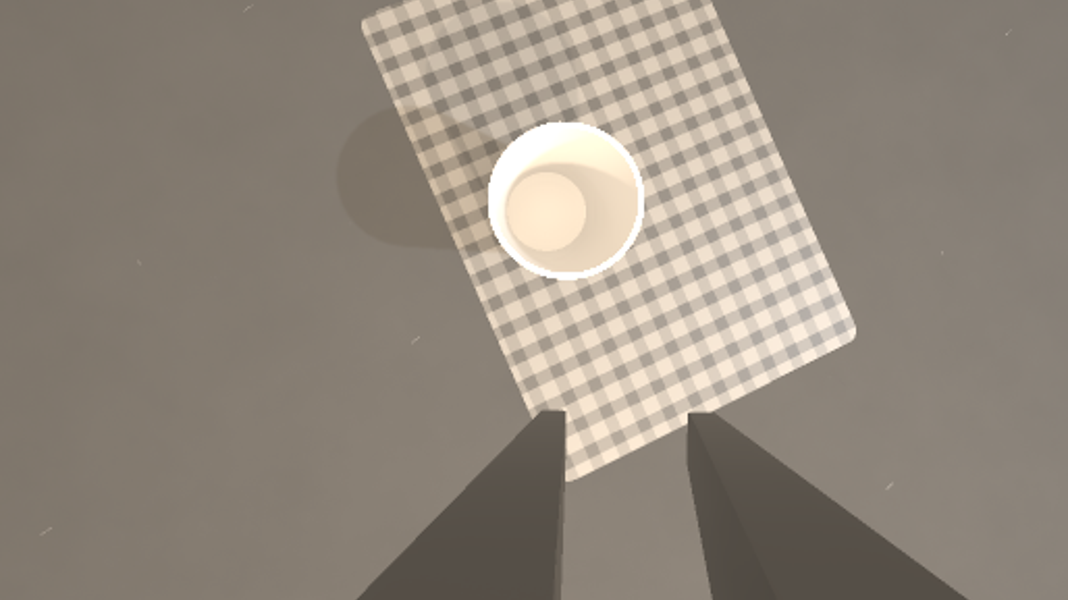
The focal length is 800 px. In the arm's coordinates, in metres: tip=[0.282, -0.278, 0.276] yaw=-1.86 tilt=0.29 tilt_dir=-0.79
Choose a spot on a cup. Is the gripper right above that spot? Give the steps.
Cup: pixel (566, 200)
Going straight down, the gripper lands at: (518, 313)
Offset right in the image ≈ 0.031 m
Offset up in the image ≈ 0.075 m
Image right, in the arm's axes = (cos(yaw), sin(yaw)) = (cos(-1.86), sin(-1.86)) = (-0.285, -0.958)
Image up, in the arm's axes = (-sin(yaw), cos(yaw)) = (0.958, -0.285)
Move = offset right × image right + offset up × image up = 0.031 × (-0.285, -0.958) + 0.075 × (0.958, -0.285) = (0.063, -0.051) m
Target = tip + move = (0.282, -0.278) + (0.063, -0.051) = (0.345, -0.329) m
Distance to move = √(0.063² + (-0.051)²) = 0.081 m
Lined up (within 0.02 m)? 0.081 ≥ 0.02, so no
